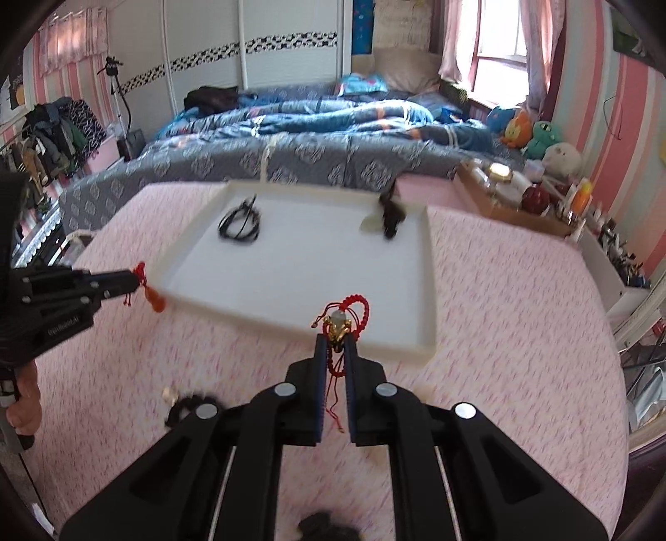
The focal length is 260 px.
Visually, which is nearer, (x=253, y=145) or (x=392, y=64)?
(x=253, y=145)

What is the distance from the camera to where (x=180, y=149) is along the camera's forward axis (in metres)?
0.739

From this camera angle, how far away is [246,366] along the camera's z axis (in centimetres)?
22.9

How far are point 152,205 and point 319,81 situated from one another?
229.6 cm

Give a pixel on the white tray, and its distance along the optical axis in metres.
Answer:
(431, 291), 0.261 metres

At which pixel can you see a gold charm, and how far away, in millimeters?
(338, 327), 124 millimeters

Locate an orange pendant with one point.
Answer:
(156, 301)

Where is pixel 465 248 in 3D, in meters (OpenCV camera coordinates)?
(0.198, -0.037, 0.348)

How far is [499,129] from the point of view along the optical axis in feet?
3.224

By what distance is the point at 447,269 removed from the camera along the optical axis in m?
0.319

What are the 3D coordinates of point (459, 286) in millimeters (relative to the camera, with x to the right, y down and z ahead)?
(161, 18, 300)

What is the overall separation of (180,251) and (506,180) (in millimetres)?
697

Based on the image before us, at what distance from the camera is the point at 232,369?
226 mm

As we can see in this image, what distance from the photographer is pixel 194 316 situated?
10.34 inches

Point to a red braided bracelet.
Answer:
(359,310)

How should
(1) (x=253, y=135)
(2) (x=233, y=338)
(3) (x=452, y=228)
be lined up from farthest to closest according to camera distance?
(1) (x=253, y=135)
(3) (x=452, y=228)
(2) (x=233, y=338)

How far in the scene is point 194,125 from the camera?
1346 mm

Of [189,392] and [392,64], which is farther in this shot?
[392,64]

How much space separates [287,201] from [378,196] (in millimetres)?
149

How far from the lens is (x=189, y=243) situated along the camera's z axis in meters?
0.326

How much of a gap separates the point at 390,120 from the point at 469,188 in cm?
79.1
